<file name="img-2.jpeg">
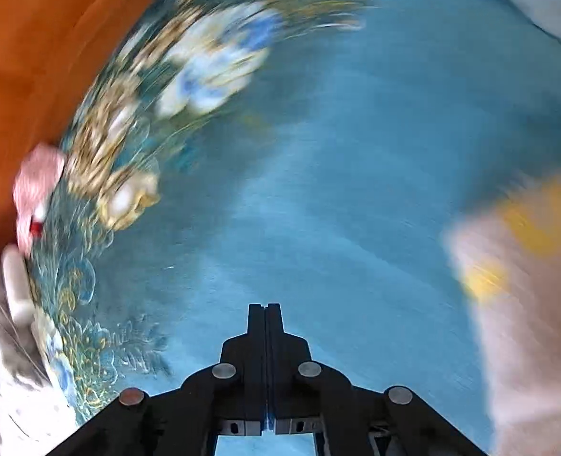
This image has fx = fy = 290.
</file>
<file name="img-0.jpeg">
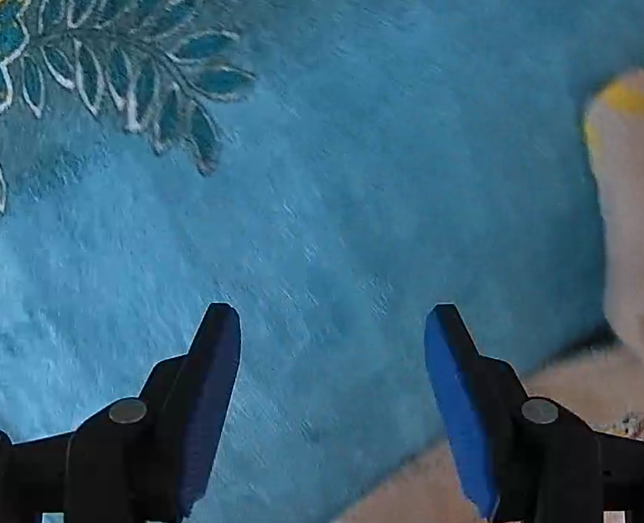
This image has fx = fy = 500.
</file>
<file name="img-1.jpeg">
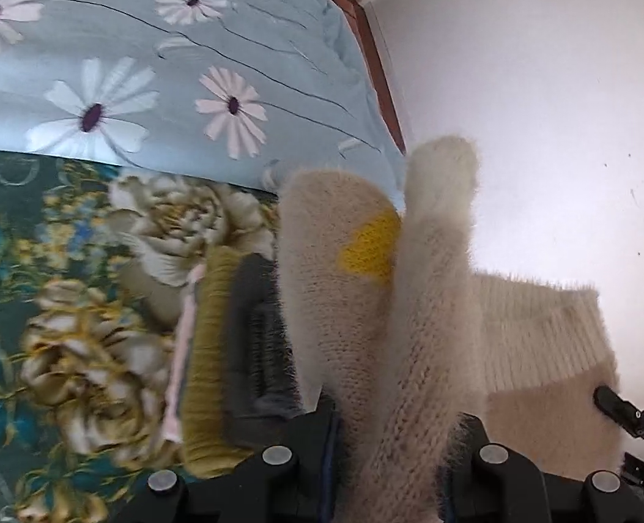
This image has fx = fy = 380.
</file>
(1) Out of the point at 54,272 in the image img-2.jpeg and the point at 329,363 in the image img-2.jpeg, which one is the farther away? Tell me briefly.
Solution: My answer is the point at 54,272 in the image img-2.jpeg.
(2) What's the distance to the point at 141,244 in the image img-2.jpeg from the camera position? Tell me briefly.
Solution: I'd estimate 28.5 centimetres.
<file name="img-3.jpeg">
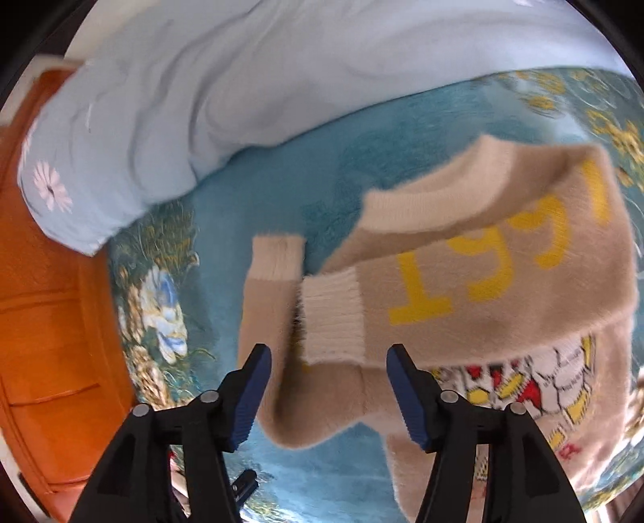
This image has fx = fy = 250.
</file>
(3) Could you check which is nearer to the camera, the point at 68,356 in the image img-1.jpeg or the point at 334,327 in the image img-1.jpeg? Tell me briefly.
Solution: The point at 334,327 in the image img-1.jpeg, it seems.
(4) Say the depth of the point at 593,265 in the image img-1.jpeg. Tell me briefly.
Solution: Roughly 136.9 centimetres from the viewpoint.
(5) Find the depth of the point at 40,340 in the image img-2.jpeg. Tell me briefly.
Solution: Roughly 35.2 centimetres.
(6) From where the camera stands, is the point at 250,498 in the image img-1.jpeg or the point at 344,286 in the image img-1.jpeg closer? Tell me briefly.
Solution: The closer one is the point at 250,498 in the image img-1.jpeg.
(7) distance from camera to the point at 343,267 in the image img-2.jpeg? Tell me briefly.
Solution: It's 20.0 centimetres away.
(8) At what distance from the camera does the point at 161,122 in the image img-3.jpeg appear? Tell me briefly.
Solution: Estimated at 25.5 centimetres.
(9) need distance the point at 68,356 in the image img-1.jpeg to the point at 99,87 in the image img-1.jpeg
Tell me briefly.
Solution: About 34.2 centimetres apart.
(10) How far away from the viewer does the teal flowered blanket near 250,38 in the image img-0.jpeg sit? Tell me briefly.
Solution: Depth: 18.5 centimetres.
